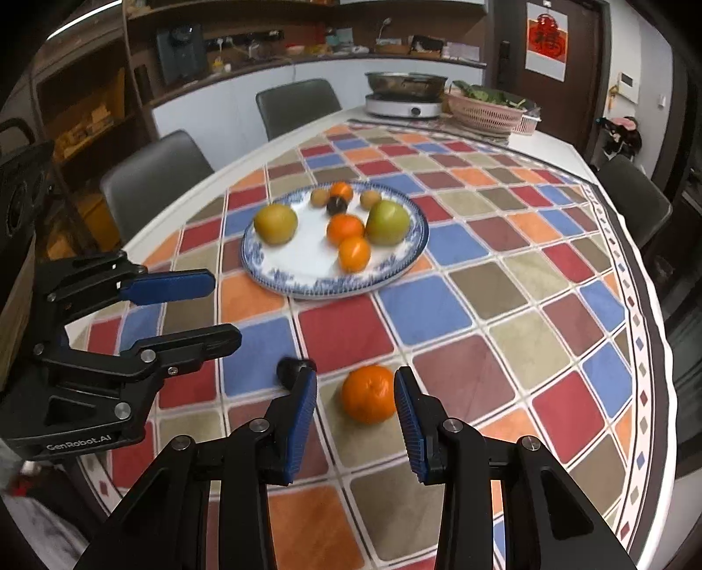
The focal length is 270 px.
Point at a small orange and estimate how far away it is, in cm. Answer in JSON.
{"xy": [354, 250], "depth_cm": 25.3}
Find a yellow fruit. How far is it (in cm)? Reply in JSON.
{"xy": [276, 220], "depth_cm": 27.8}
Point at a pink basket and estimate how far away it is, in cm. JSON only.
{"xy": [478, 115], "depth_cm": 53.4}
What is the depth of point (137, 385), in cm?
7.9
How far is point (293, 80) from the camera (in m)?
1.054
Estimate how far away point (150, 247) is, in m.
0.345
